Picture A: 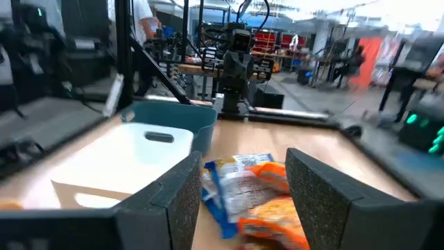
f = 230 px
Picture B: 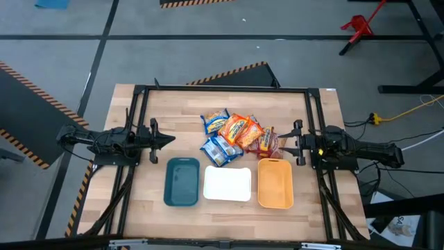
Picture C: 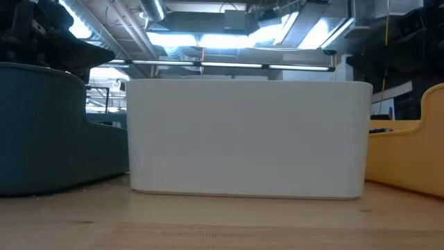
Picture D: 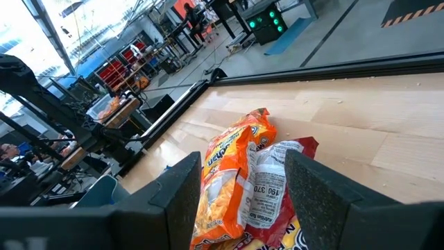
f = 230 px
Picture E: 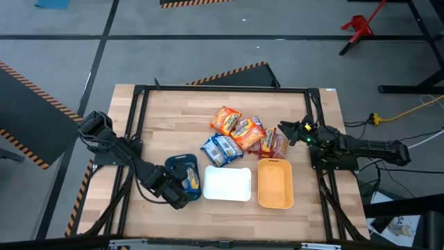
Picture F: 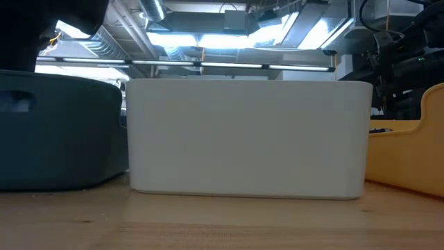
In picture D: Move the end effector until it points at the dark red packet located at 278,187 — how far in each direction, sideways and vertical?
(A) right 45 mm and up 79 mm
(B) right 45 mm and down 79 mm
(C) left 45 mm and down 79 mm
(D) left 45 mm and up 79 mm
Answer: (B)
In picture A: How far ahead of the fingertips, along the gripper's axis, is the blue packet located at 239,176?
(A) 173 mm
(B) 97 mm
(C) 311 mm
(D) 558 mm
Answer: (A)
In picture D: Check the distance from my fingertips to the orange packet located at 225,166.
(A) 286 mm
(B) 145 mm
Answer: (B)
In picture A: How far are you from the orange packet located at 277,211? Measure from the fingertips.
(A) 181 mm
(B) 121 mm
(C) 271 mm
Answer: (A)
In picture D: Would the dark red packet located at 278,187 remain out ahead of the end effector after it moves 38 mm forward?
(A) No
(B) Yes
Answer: (B)
